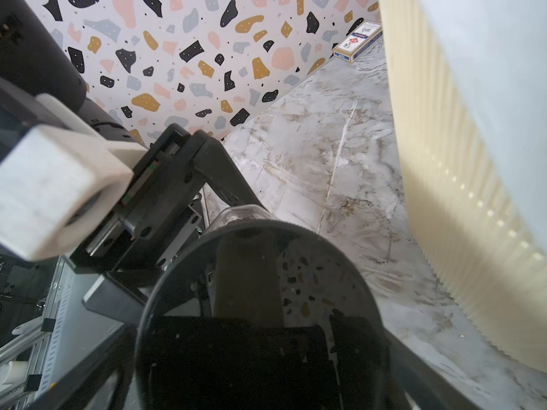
farther of pixel [148, 34] and pixel [437, 348]	pixel [148, 34]
farther of pixel [518, 392] and pixel [255, 25]	pixel [255, 25]
farther of pixel [19, 336] and pixel [389, 164]	pixel [19, 336]
pixel [127, 99] depth	51.9 cm
pixel [518, 392] to pixel [19, 336] straight line	95.8 cm
real distance pixel [437, 348] to pixel [148, 34]	67.0 cm
d(pixel [127, 99], pixel [255, 25])	34.0 cm
